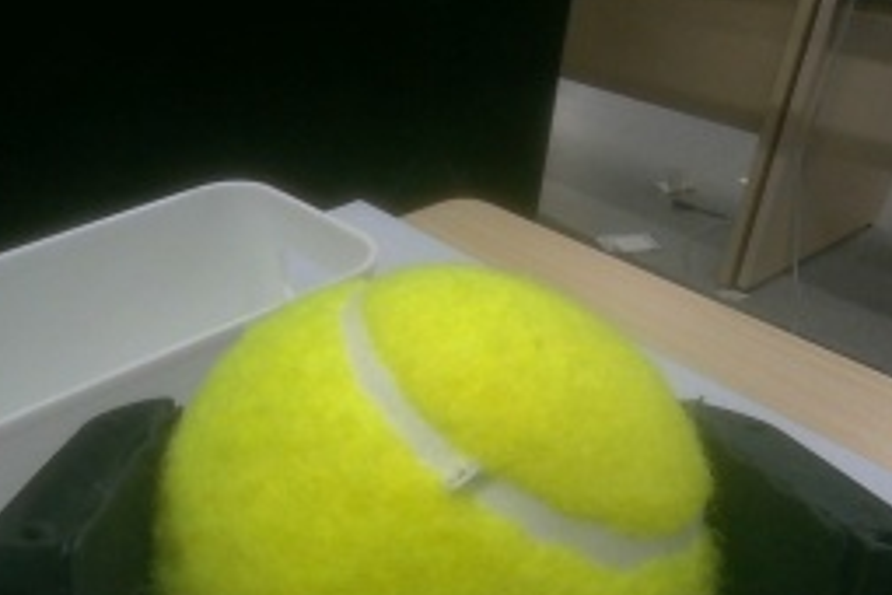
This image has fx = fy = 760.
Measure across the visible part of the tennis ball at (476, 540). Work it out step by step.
True size ≈ 5.9 cm
Edges: (159, 540), (708, 540)
Apparent size = 708 - 159 = 549 px
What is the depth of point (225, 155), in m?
1.256
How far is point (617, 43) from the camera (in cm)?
170.5
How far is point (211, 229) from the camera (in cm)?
31.1
